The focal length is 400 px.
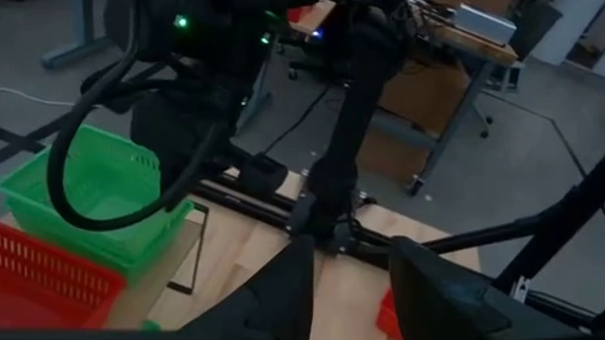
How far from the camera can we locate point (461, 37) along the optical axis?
2069 millimetres

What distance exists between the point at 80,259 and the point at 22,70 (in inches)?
101.94

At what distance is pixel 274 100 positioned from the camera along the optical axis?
3.037m

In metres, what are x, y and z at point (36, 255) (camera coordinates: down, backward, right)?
(0.082, -0.386, -0.253)

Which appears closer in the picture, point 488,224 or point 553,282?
point 553,282

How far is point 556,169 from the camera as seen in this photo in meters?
3.501

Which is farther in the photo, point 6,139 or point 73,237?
point 6,139

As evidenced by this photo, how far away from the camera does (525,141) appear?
3823 mm

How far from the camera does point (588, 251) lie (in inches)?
102.14

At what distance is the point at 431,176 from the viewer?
2763 mm

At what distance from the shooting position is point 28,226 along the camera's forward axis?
408 millimetres

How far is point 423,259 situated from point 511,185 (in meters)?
3.342

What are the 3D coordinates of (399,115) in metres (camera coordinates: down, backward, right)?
(-0.333, -2.432, 0.598)

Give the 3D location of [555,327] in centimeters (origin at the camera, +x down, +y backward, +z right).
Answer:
(2.5, -5.9, 4.0)

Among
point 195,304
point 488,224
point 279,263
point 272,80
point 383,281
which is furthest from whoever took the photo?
point 272,80

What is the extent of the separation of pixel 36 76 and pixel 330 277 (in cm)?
246.0

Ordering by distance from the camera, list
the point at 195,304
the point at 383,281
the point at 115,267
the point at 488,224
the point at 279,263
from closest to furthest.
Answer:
1. the point at 279,263
2. the point at 115,267
3. the point at 195,304
4. the point at 383,281
5. the point at 488,224

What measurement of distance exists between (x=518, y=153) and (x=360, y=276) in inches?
132.41

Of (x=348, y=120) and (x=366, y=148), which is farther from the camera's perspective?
(x=366, y=148)

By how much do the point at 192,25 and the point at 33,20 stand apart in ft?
10.943

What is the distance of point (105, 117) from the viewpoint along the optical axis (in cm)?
219.0

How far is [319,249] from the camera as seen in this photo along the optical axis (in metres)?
0.755

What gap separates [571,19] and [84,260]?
5.950 metres
